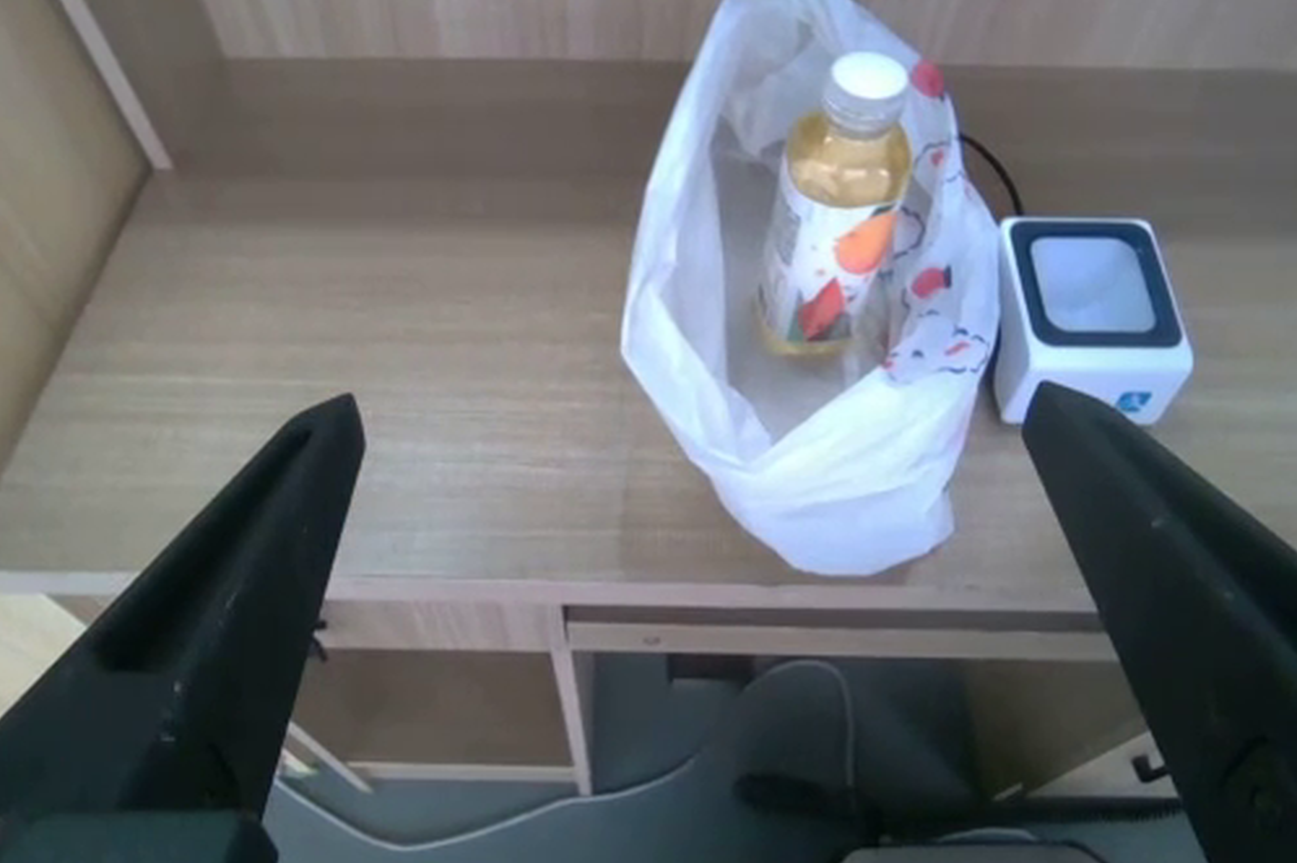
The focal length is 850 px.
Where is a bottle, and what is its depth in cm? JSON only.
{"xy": [846, 170], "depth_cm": 42.1}
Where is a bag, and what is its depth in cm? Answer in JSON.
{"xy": [827, 443], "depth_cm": 38.3}
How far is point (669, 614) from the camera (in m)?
0.527
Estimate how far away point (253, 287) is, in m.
0.561
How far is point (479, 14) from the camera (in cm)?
67.0
